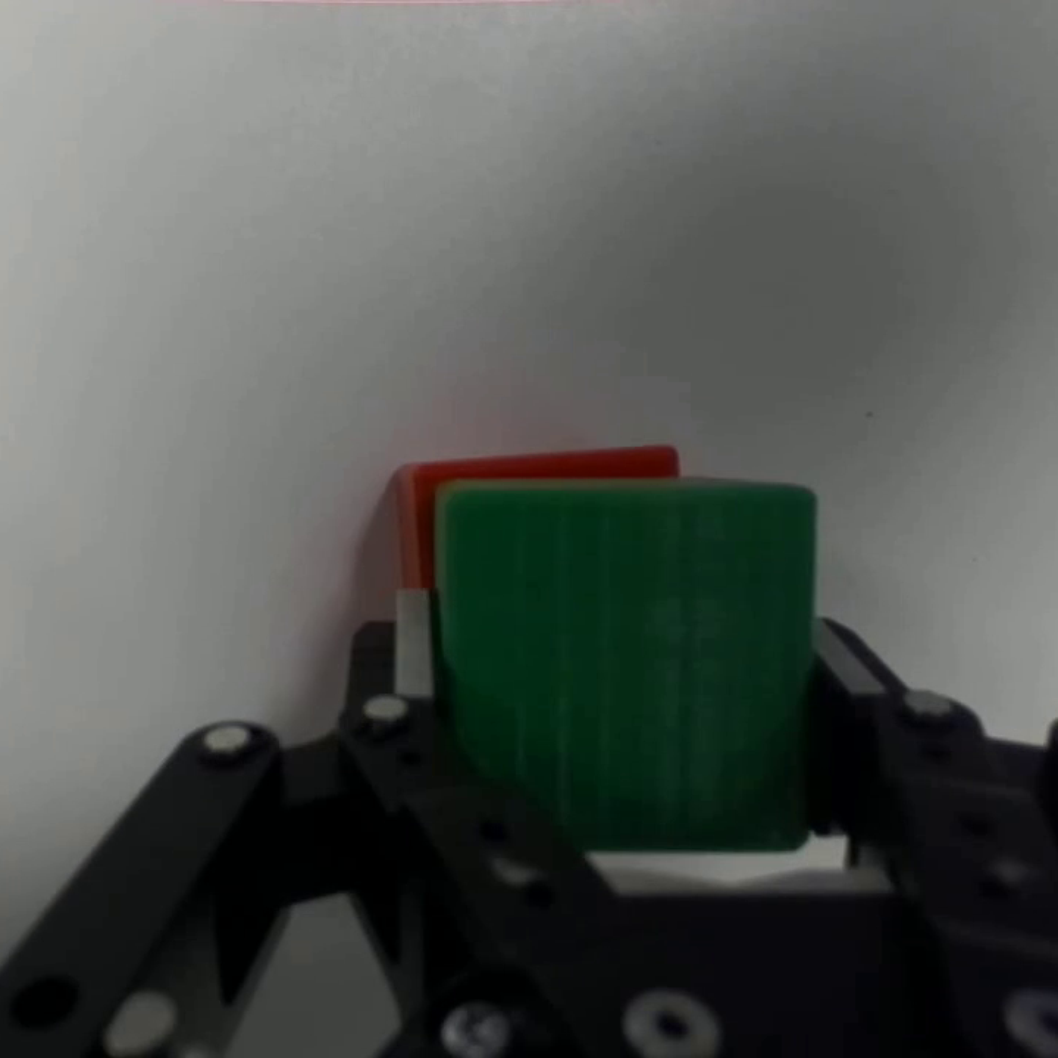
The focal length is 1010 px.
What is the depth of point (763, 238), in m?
0.233
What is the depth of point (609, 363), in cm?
23.3
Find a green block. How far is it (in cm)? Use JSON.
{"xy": [620, 585], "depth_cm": 13.7}
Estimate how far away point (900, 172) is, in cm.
23.4
